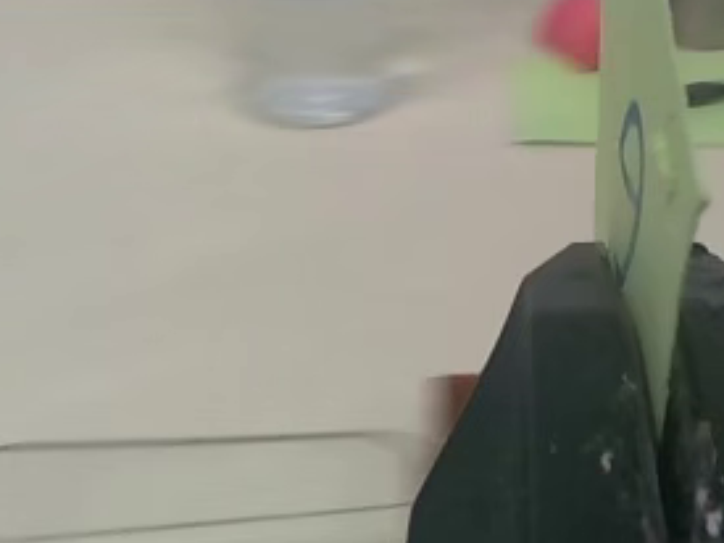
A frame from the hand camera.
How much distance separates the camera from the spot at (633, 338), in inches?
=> The spot at (633, 338) sits about 2.8 in away.
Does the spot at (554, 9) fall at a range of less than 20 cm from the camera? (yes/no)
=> no
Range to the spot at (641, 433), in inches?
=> 2.5 in.
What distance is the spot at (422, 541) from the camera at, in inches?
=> Roughly 2.6 in.
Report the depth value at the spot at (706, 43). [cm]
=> About 51.2 cm.
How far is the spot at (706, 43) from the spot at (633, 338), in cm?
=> Close to 48.5 cm.
